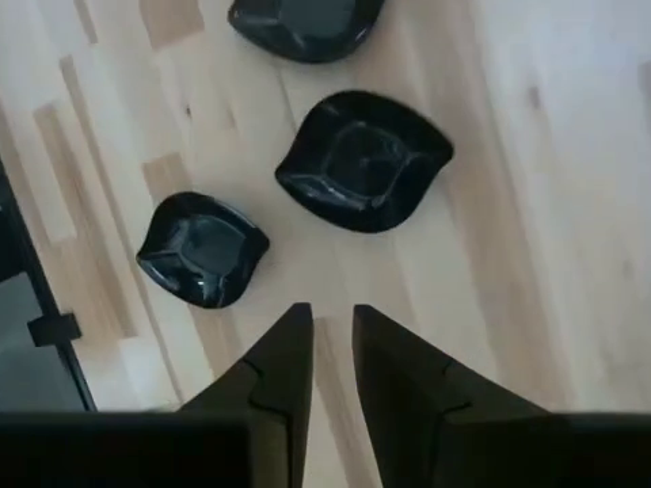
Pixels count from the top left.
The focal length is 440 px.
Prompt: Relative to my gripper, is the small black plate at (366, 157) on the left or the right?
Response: Right

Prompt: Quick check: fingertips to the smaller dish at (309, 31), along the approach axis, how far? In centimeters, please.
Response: 20.6 cm

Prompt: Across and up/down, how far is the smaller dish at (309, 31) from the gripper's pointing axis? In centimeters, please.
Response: Right: 0.1 cm and up: 8.4 cm

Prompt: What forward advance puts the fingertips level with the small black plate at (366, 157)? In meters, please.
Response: 0.176 m

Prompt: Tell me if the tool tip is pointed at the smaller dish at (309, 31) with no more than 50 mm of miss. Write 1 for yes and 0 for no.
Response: 0

